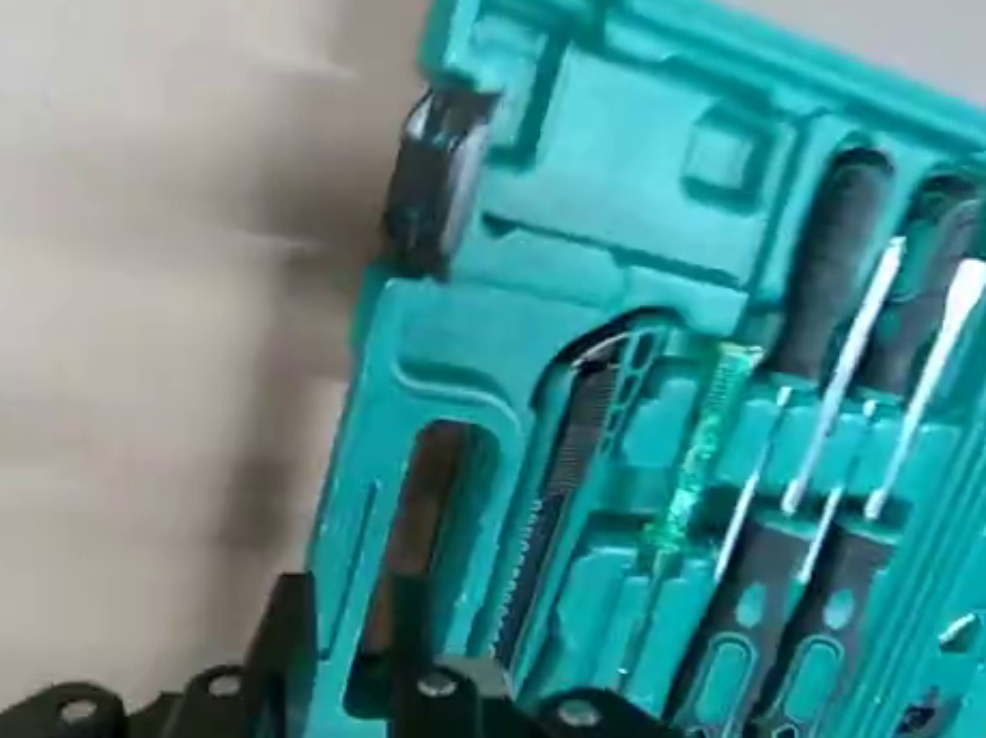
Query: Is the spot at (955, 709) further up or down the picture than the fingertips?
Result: down
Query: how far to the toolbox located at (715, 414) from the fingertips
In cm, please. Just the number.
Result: 16.8
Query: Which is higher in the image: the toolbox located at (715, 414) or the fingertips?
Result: the toolbox located at (715, 414)
